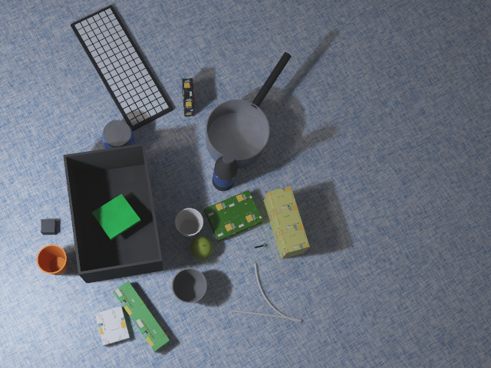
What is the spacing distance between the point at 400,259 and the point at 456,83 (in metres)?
0.554

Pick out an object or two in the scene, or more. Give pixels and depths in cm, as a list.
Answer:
- keyboard (121, 67): 208.8 cm

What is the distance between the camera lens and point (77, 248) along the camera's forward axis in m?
1.805

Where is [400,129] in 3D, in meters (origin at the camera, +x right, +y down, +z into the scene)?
(0.439, -0.156, 2.136)

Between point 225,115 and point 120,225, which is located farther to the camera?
point 225,115

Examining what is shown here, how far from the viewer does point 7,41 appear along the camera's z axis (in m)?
2.095

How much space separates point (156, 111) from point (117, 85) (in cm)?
13.1

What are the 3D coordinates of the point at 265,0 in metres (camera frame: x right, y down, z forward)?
(0.059, -0.537, 2.199)

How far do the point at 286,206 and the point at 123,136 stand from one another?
46.1 cm

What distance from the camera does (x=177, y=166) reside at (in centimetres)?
204.9

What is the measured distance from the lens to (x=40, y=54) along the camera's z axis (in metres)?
2.094

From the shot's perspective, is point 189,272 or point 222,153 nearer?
point 189,272

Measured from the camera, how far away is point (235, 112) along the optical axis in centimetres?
209.5

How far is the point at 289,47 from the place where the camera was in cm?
216.8

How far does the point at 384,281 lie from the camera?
2021 millimetres

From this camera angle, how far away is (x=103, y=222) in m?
1.930

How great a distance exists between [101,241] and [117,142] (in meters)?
0.264
